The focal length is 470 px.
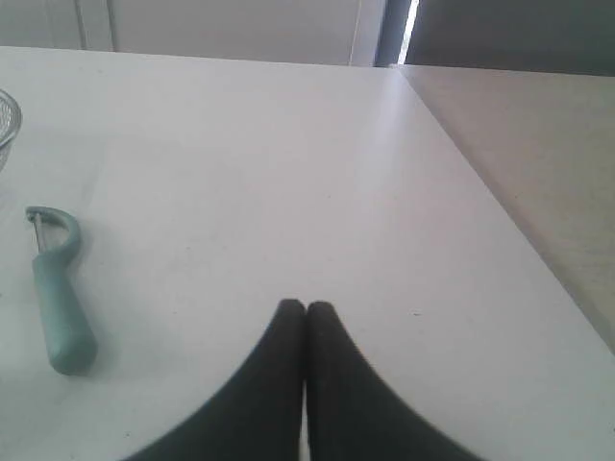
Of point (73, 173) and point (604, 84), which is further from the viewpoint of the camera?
point (604, 84)

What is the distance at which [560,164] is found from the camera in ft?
1.746

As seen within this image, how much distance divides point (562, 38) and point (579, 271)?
742mm

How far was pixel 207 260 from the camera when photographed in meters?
0.361

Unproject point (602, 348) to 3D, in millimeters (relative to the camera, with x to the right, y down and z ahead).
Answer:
(196, 92, 317)

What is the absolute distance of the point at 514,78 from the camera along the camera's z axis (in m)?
0.748

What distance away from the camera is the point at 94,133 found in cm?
50.7

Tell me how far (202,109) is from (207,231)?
235 mm

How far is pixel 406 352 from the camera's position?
0.303 meters

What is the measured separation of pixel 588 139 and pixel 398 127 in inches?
9.33

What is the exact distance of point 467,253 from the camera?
38.6 cm

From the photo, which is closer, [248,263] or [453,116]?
[248,263]

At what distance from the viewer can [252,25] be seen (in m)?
0.879

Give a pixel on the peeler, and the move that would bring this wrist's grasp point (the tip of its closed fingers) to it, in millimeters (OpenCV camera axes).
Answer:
(61, 293), offset (-159, 21, 186)

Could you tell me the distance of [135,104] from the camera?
0.571m

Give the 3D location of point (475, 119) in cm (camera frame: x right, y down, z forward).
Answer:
(21.8, -11.5, 61.4)

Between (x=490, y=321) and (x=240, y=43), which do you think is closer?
(x=490, y=321)

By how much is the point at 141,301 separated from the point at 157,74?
1.368 ft
